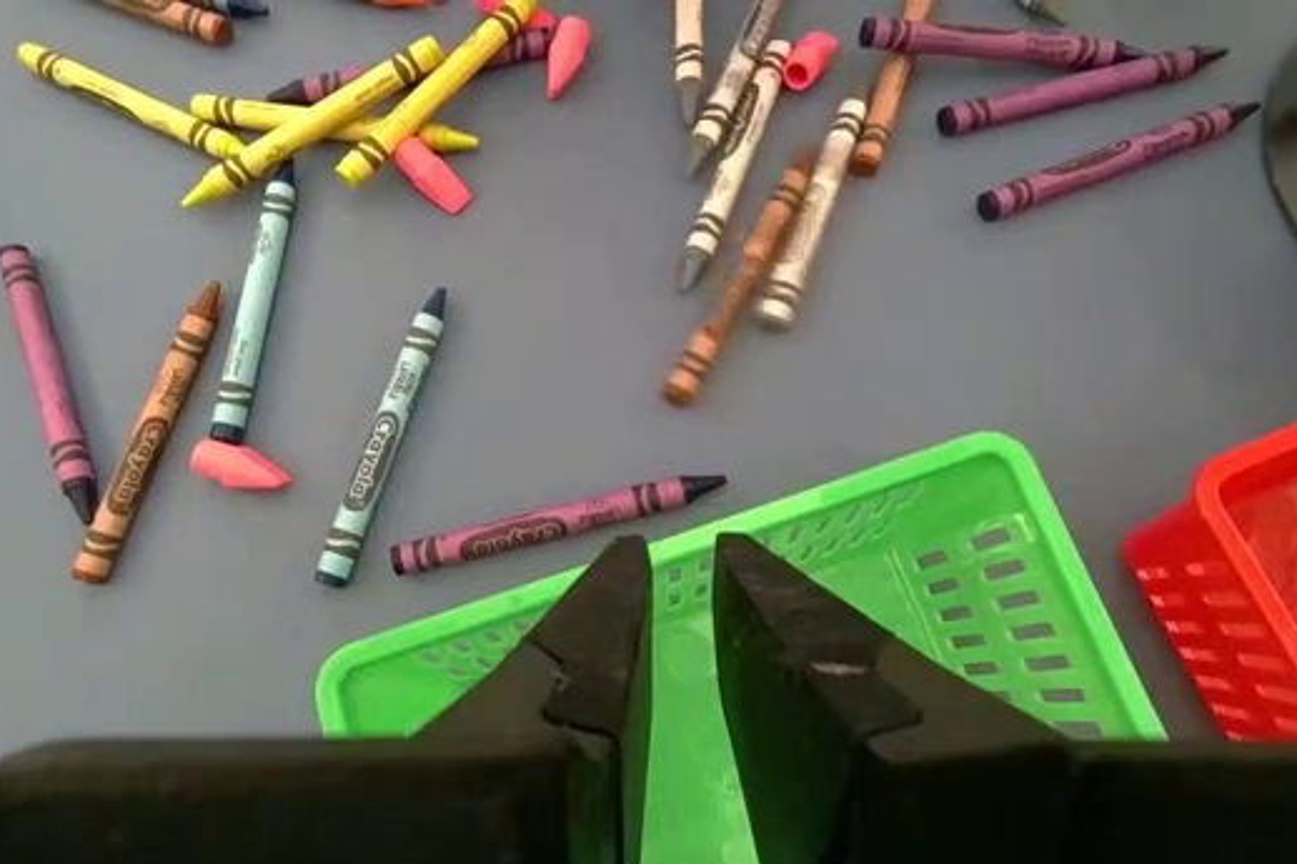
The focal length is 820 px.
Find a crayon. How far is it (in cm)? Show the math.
Location: (1163, 141)
Opposite edges: (977, 212), (1259, 106)
Apparent span = sqrt((1259 - 977)**2 + (212 - 106)**2) = 301 px
Actual span ~ 9.4 cm
Distance = focal length * actual span / apparent span = 820 * 9.4 / 301 = 25.6 cm
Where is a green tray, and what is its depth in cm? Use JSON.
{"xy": [930, 537], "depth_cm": 20.1}
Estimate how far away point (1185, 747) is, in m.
0.036
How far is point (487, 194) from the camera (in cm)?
25.0
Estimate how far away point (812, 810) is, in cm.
7.0
